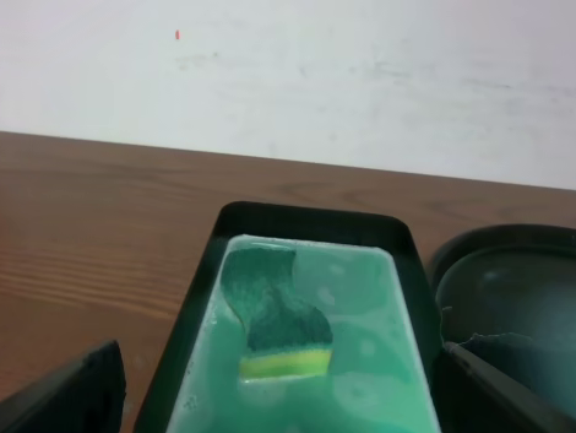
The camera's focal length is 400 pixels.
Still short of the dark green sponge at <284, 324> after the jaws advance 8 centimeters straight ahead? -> Yes
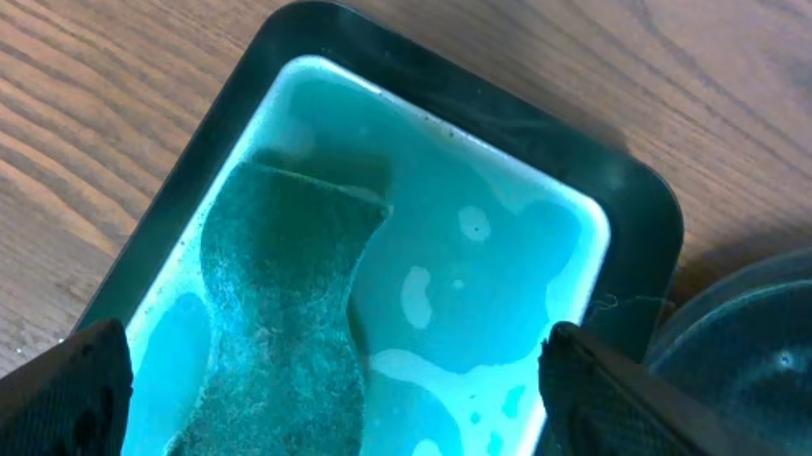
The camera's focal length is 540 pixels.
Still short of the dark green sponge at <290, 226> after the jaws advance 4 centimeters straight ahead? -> Yes
